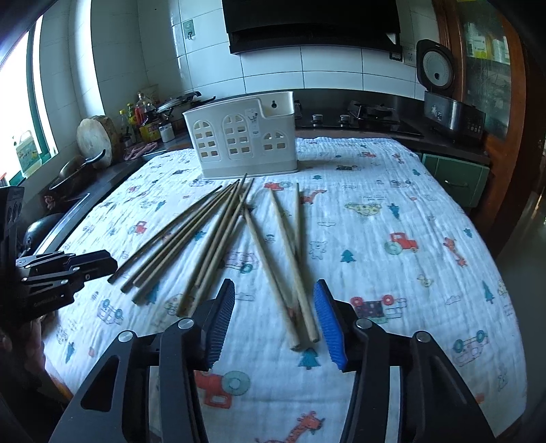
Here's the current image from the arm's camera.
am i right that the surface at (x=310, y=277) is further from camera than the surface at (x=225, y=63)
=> no
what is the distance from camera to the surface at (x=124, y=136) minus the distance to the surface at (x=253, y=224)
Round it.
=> by 0.50 meters
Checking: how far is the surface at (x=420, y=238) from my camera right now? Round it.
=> 0.21 meters.
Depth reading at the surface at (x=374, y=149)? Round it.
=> 0.44 meters or so.
